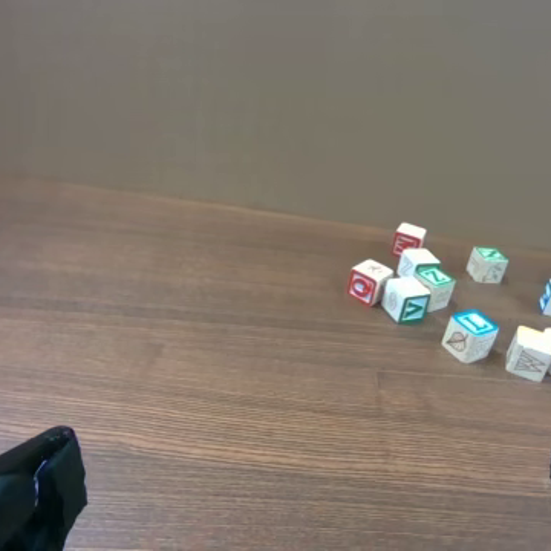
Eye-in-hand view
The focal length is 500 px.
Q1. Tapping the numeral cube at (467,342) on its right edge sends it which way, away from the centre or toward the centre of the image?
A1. toward the centre

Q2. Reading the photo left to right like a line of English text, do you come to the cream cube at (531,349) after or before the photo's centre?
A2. after

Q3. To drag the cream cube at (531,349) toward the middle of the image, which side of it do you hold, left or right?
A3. left

